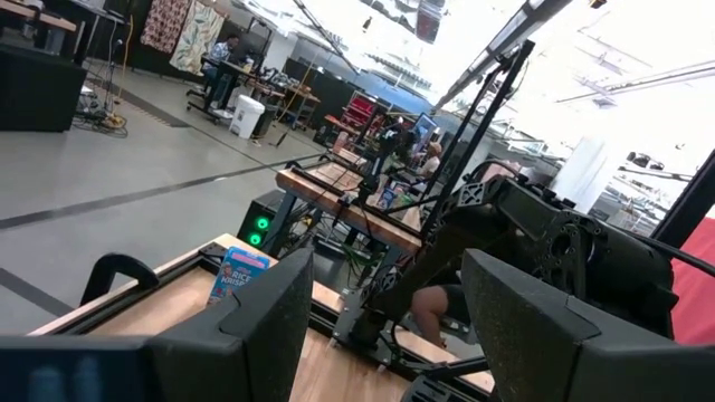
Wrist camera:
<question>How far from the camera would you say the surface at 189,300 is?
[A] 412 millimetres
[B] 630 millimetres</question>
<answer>B</answer>
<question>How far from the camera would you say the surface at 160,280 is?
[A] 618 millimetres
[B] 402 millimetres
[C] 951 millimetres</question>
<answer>A</answer>
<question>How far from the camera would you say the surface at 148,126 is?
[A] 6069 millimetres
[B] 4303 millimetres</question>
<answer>B</answer>
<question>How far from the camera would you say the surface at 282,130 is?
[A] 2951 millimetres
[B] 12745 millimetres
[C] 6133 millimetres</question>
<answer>C</answer>
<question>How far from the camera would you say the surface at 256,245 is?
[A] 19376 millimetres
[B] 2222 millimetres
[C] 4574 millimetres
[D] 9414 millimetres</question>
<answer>B</answer>
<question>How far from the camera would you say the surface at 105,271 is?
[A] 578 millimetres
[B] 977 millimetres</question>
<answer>A</answer>
